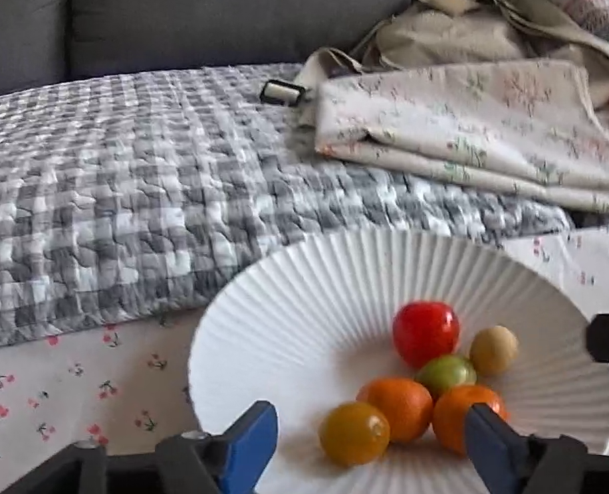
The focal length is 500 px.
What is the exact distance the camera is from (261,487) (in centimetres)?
17.4

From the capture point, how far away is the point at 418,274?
1.010 feet

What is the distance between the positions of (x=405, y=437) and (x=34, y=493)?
0.578 ft

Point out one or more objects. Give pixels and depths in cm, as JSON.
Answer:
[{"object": "cherry-print cloth", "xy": [13, 414], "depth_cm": 24.4}, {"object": "yellow-orange tomato", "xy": [354, 432], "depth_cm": 19.5}, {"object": "red tomato", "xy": [425, 323], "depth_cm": 25.7}, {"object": "tan kiwi", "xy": [493, 351], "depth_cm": 24.0}, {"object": "green fruit", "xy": [447, 372], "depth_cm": 23.5}, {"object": "grey checked quilt", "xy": [46, 222], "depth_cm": 31.5}]

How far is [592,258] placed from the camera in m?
0.340

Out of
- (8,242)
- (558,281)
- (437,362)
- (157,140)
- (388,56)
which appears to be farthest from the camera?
(388,56)

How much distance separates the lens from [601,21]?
51.4cm

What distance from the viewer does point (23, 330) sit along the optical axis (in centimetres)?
28.5

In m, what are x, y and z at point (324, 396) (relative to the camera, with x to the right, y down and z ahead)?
(0.009, 0.078, 0.251)

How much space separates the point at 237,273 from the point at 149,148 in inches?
5.98

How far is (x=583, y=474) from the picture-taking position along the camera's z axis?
0.074m

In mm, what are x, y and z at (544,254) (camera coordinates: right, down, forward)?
(178, 3, 338)

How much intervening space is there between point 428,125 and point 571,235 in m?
0.159

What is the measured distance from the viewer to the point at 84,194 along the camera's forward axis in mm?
334

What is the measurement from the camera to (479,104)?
497 mm

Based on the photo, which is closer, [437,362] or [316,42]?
[437,362]

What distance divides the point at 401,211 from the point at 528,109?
0.249 meters
